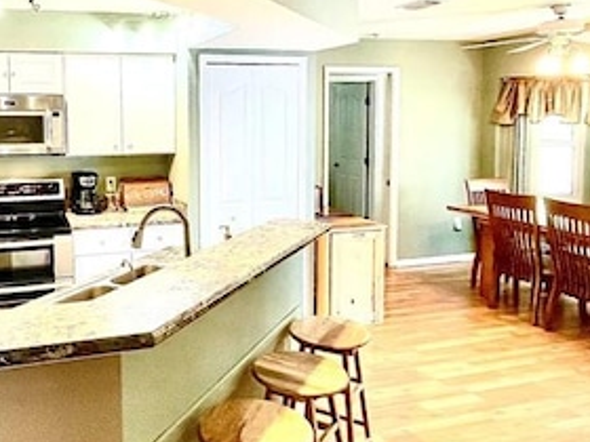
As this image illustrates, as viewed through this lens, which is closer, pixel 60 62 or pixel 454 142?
pixel 60 62

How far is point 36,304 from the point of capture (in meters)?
1.74

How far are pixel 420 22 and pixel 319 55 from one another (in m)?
1.15

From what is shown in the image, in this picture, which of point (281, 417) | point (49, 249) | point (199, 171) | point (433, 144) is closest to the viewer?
point (281, 417)

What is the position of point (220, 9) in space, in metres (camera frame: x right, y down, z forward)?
(-0.32, -0.89, 2.46)

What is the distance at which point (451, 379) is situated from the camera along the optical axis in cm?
410

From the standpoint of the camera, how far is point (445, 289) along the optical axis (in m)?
6.14

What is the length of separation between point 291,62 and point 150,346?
3773 mm

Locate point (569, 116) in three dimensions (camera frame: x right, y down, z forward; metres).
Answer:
(2.46, -1.01, 6.24)

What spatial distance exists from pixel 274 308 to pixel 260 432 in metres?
1.00

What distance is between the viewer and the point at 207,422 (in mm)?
1897

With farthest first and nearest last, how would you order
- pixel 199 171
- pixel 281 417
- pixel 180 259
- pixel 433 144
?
pixel 433 144 > pixel 199 171 > pixel 180 259 > pixel 281 417

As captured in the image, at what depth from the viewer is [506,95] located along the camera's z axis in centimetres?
673

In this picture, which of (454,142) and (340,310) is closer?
(340,310)

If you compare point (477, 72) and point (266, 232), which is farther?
point (477, 72)

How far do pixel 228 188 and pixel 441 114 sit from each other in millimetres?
3167

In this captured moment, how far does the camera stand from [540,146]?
6.59 metres

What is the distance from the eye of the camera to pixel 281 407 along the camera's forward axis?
6.58 feet

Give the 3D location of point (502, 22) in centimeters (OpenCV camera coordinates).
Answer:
(168, -170, 541)

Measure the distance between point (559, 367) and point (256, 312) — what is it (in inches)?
105

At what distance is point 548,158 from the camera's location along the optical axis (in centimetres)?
657

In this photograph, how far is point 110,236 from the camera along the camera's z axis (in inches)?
157

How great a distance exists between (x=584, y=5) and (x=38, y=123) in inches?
153
